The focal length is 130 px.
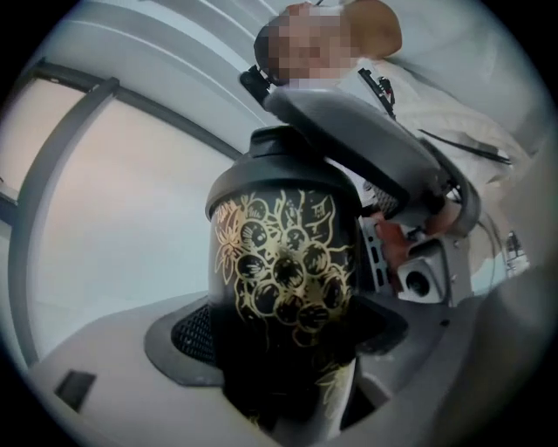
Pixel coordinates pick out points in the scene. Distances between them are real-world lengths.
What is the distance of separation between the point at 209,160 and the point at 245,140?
39.6 centimetres

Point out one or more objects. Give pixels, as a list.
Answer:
- black travel cup (288,271)

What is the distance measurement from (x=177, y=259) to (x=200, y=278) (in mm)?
191

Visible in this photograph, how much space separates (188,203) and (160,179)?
0.24 metres

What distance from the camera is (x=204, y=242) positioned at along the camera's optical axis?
2.703 feet

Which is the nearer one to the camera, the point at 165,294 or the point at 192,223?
the point at 165,294

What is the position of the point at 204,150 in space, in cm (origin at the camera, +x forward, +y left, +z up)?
(90.5, 61.8, 59.8)

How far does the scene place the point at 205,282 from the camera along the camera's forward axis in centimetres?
76.9

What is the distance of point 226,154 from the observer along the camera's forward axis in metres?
1.09

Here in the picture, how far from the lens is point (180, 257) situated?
0.67 meters

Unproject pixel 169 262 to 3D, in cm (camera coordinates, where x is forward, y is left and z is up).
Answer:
(61.5, 64.2, -22.3)

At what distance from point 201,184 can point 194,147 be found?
0.31m

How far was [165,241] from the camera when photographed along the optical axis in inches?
24.31

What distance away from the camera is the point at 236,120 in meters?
0.87

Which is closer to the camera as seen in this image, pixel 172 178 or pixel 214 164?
pixel 172 178

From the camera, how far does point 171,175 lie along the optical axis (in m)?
0.68

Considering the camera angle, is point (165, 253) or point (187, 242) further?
point (187, 242)

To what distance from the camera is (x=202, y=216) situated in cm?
84.4
